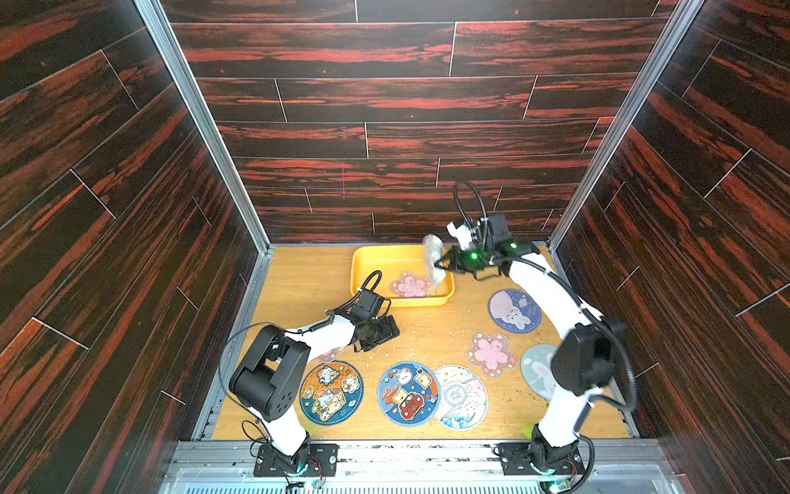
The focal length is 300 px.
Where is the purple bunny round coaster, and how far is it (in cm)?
(508, 313), 100.7 cm
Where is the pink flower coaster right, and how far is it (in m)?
(492, 353), 0.928 m
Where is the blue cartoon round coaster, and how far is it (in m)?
(408, 393), 0.852 m
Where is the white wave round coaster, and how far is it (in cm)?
(464, 394), 85.2 cm
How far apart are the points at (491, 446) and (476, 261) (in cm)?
47.8
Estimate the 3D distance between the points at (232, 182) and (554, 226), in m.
1.184
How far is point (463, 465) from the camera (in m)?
0.753
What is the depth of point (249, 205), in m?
1.095
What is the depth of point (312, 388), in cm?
86.4
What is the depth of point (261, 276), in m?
1.151
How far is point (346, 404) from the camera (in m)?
0.840
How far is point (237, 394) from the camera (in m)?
0.477
